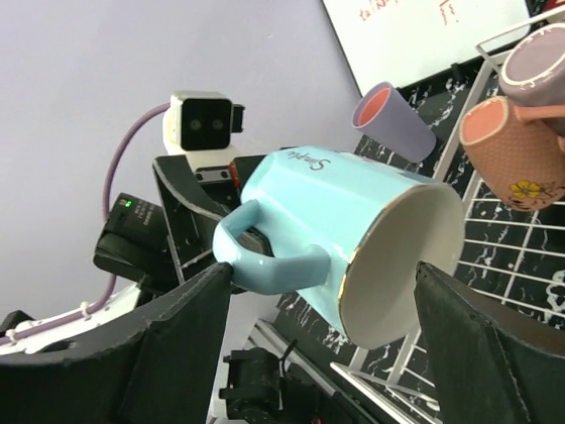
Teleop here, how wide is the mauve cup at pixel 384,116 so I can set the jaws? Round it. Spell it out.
seven centimetres
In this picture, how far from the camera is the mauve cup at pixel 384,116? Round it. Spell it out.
fifty-nine centimetres
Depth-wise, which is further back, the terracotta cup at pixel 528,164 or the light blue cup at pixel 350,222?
the terracotta cup
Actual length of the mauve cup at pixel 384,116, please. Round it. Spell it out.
fourteen centimetres
